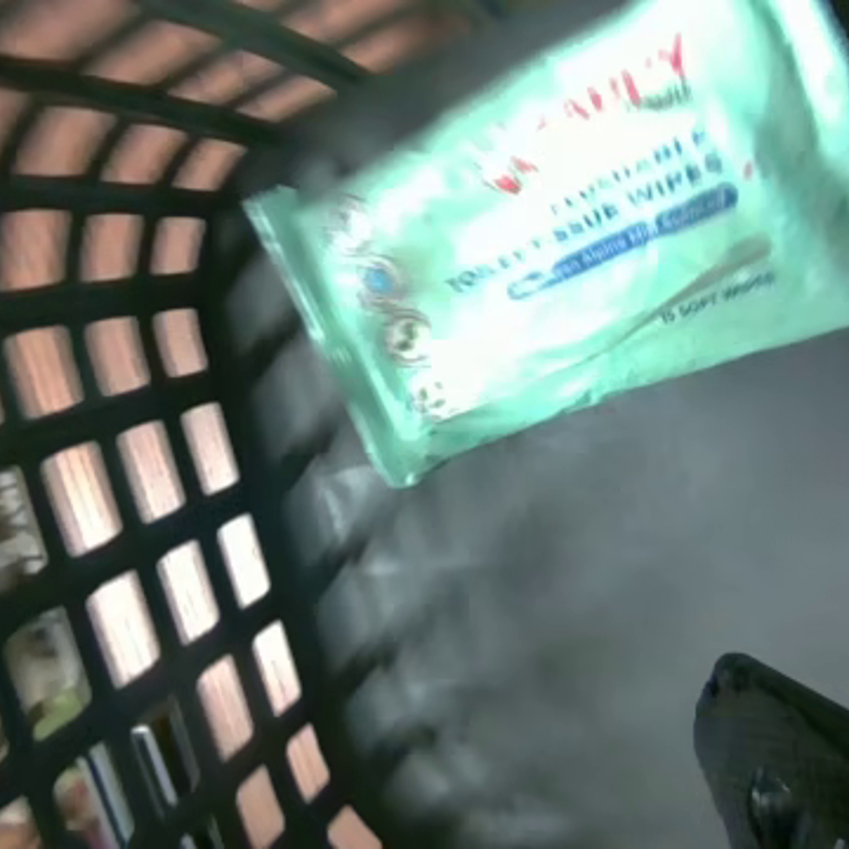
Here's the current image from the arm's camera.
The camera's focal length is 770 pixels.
[INFO] the packet at pixel <652, 215> in-plane gripper correction: 0.069m right; 0.041m up
[INFO] the packet at pixel <652, 215> distance along gripper axis: 0.092m
